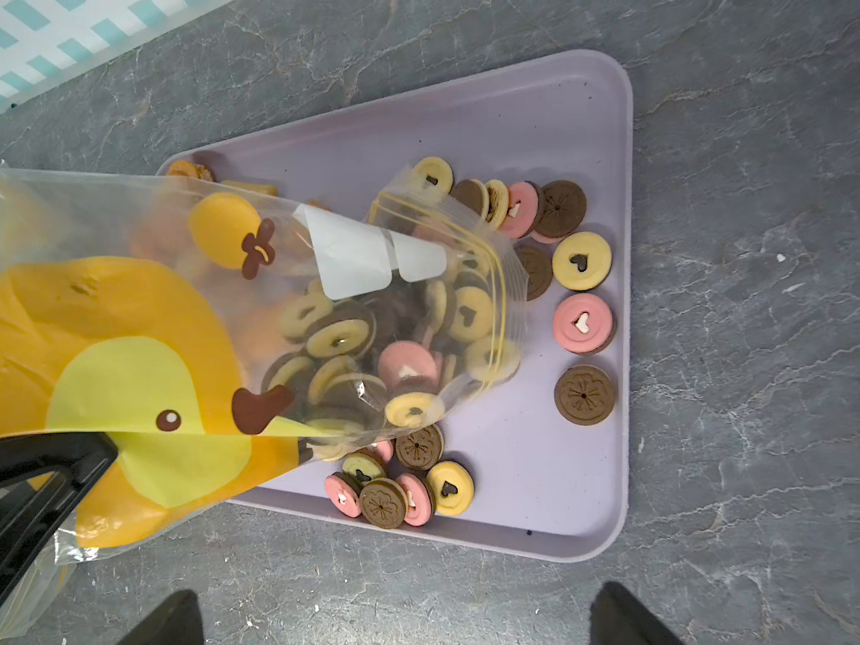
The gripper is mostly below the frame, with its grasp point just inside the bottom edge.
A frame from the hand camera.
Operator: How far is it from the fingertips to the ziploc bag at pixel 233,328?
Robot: 0.110 m.
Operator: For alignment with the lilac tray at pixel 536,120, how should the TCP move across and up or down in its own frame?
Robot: Right: 0.088 m; up: 0.100 m.
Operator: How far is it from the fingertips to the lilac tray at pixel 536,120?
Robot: 0.279 m.
